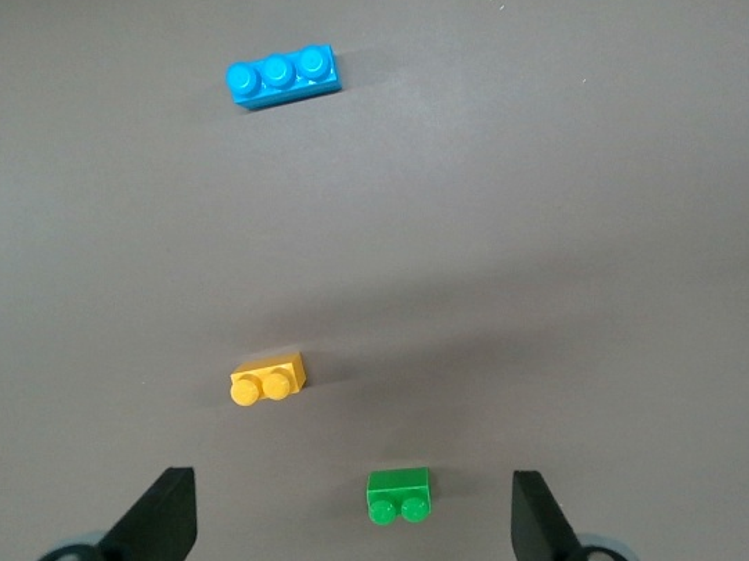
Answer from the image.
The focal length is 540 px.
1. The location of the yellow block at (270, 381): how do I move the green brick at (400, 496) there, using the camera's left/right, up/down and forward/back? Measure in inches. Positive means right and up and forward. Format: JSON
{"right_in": -4.8, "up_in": 4.8, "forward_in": -1.3}
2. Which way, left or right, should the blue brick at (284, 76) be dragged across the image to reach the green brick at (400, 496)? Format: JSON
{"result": "right"}
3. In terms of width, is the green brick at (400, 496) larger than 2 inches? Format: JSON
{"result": true}
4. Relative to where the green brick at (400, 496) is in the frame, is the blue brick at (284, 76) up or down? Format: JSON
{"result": "up"}
